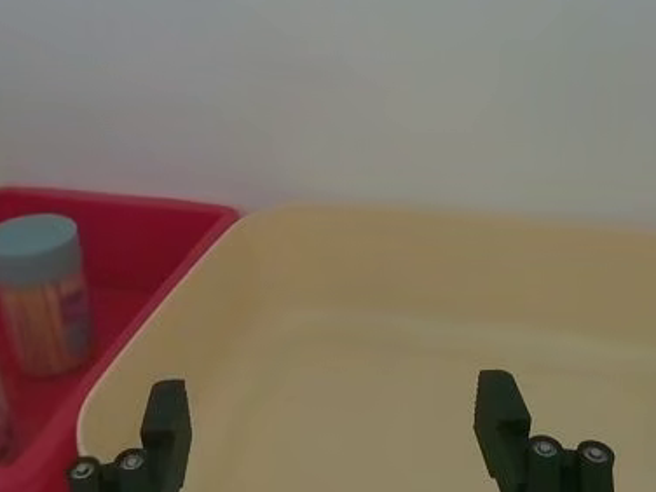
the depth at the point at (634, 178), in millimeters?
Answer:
369mm
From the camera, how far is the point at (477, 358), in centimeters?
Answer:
37.9cm
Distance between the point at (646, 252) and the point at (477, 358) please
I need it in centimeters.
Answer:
10.2cm
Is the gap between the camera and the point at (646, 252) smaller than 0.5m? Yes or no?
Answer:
Yes
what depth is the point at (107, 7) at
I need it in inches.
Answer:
15.0in
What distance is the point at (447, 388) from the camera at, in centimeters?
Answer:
36.5cm
